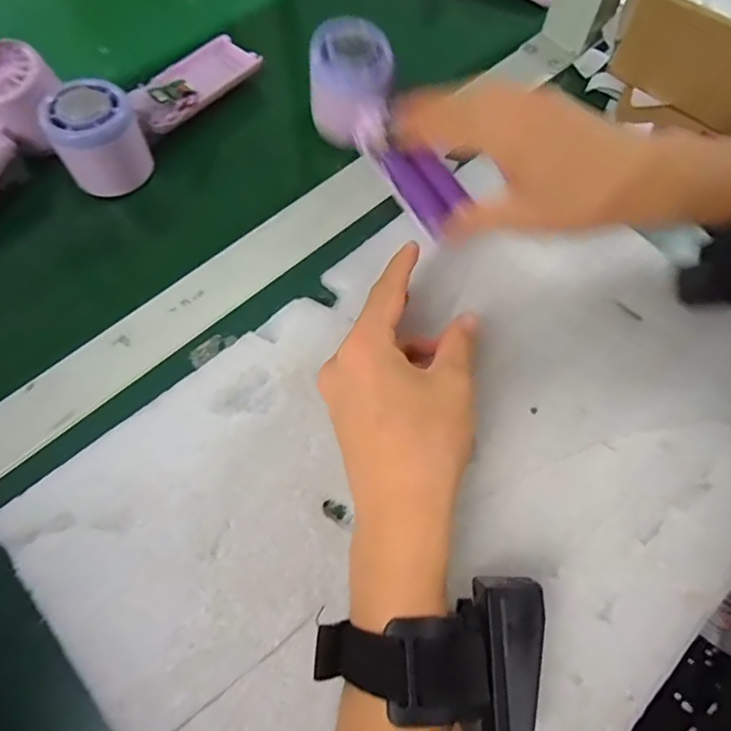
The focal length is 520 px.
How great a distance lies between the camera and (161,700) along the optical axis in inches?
9.44

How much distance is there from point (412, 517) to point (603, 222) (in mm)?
202

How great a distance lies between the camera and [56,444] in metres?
0.292

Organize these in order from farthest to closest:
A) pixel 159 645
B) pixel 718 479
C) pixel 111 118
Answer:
1. pixel 111 118
2. pixel 718 479
3. pixel 159 645

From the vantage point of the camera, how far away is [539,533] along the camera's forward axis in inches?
10.78

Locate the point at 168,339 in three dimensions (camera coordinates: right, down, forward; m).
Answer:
(-0.123, -0.016, 0.327)

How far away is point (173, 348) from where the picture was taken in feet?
1.066

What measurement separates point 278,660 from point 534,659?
117 mm

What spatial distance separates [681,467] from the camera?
0.286 m

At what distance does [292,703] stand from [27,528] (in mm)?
160

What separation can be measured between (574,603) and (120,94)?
16.18 inches

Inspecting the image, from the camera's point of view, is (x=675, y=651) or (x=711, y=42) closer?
(x=675, y=651)

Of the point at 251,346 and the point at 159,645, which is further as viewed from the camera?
the point at 251,346

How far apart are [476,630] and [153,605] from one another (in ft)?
0.507

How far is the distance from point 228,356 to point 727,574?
11.58 inches

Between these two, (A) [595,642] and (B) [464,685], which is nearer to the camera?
(B) [464,685]

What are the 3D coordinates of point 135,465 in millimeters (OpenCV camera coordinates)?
(-125, 54, 284)

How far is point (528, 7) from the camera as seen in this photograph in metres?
0.461

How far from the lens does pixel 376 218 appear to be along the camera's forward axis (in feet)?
1.140

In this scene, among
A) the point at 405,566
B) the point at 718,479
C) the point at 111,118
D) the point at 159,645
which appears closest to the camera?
the point at 405,566

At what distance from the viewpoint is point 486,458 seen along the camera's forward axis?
0.955ft

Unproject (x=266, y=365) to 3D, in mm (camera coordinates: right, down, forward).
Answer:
(-59, 0, 310)

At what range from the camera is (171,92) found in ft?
1.191
